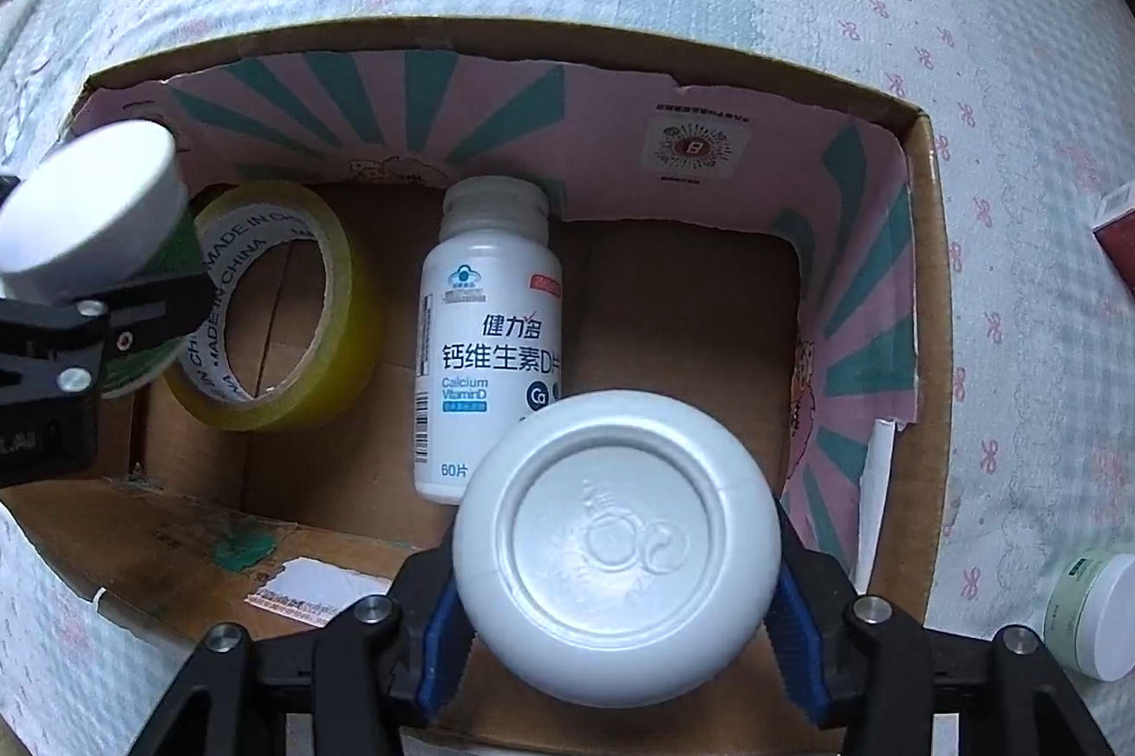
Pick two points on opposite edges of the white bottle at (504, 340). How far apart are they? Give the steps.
Real size ≈ 4.3 cm
Opposite edges: (417, 338), (559, 342)
Size in the image = √((559 − 417)² + (342 − 338)²) = 142 px
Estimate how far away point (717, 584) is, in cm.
7.8
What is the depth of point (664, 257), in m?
0.186
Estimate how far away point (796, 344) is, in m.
0.182
